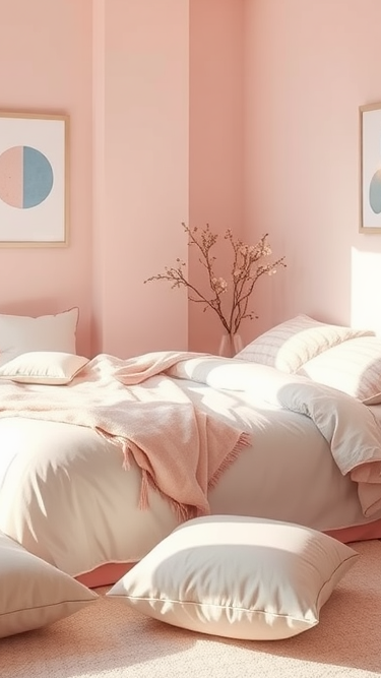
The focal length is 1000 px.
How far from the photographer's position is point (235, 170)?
623cm

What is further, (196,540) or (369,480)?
(369,480)

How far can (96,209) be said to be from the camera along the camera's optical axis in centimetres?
577

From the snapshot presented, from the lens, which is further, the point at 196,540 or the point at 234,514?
the point at 234,514

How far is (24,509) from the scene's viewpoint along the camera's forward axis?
327 centimetres

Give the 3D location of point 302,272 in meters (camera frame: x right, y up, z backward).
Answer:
(0.64, 0.38, -5.69)

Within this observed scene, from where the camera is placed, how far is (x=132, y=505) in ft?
11.2

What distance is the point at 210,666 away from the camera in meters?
2.82

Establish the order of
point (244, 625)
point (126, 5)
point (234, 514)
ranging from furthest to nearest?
point (126, 5), point (234, 514), point (244, 625)

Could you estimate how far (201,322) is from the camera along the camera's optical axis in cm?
622

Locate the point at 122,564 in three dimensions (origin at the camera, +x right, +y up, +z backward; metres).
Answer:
(-0.23, -0.77, -3.46)

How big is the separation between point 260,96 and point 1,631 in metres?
4.01

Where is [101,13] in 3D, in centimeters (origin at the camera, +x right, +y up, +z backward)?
(-51, 185, -557)

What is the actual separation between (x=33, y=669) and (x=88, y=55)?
12.9ft

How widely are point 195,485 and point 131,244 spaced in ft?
8.26

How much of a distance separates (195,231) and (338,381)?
201cm

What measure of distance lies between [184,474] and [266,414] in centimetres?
55

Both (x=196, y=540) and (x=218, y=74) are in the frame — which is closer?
(x=196, y=540)

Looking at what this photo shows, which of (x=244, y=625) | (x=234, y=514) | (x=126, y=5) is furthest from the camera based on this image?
(x=126, y=5)

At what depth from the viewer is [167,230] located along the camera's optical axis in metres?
5.85

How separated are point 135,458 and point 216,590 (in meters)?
0.69

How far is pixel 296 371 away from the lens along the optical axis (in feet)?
15.5

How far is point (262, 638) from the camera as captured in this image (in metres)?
2.92
